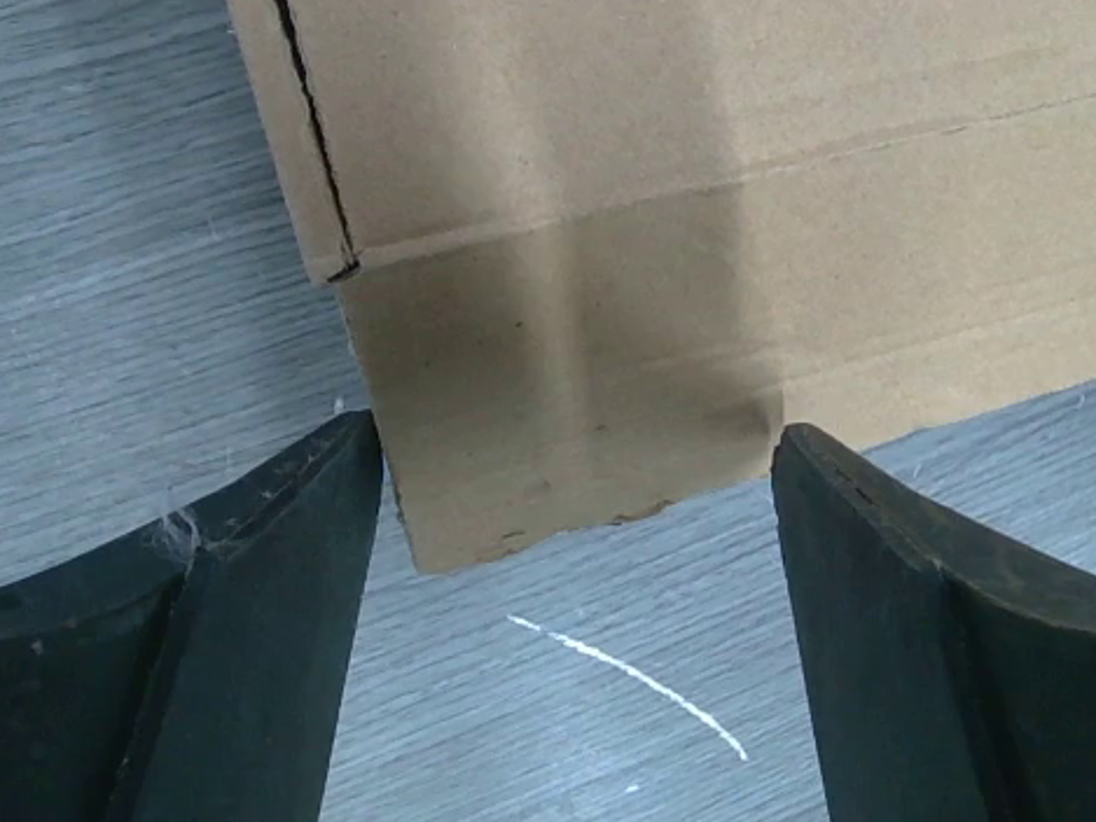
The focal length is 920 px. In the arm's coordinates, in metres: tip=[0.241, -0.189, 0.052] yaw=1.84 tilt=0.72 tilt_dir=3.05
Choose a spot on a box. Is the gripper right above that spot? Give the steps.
Box: at (713, 99)
Spot straight below the gripper: (568, 428)
Gap right in the picture ~ 0.016 m
Gap up in the picture ~ 0.052 m
Picture right, in the arm's axes = (cos(yaw), sin(yaw)) = (cos(1.84), sin(1.84)) = (-0.266, 0.964)
Picture up, in the arm's axes = (-sin(yaw), cos(yaw)) = (-0.964, -0.266)
Move = gap right * picture right + gap up * picture up = 0.016 * (-0.266, 0.964) + 0.052 * (-0.964, -0.266) = (-0.054, 0.002) m
Goal = tip + move = (0.241, -0.189) + (-0.054, 0.002) = (0.187, -0.187) m
Distance to move = sqrt((-0.054)**2 + 0.002**2) = 0.054 m
Lined up (within 0.02 m)? 0.054 >= 0.02, so no
